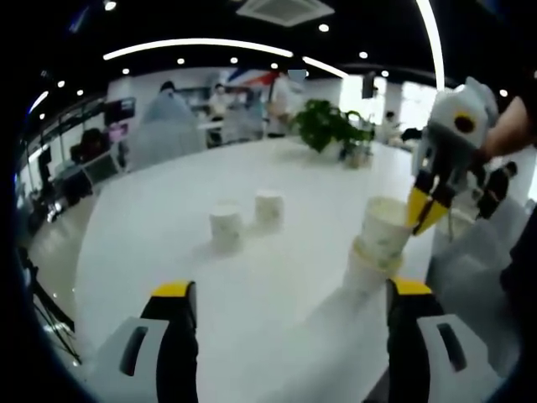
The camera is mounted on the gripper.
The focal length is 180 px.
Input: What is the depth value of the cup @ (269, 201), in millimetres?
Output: It's roughly 342 millimetres from the lens.
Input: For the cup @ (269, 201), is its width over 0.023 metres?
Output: yes
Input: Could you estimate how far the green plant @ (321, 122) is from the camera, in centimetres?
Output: About 68.3 centimetres.
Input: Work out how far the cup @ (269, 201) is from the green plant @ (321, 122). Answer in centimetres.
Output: Straight line: 51.6 centimetres.
